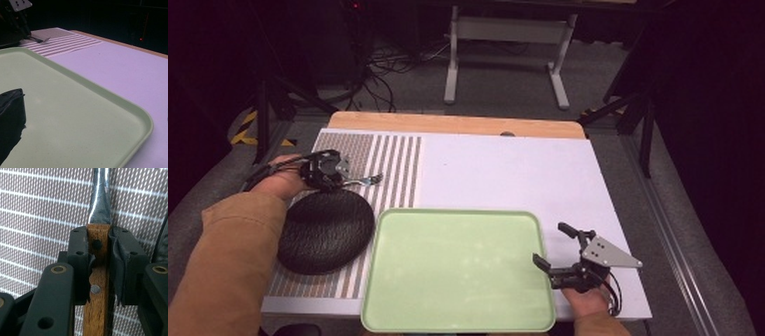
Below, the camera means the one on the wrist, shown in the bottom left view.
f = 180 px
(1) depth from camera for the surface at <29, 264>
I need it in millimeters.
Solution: About 134mm
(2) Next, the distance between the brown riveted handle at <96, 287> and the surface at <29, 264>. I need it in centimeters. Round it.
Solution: About 6cm
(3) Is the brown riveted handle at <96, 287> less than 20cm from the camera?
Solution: Yes
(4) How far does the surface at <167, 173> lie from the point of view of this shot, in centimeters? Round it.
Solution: About 9cm
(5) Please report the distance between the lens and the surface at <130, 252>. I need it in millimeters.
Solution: About 77mm
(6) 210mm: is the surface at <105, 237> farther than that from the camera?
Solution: No
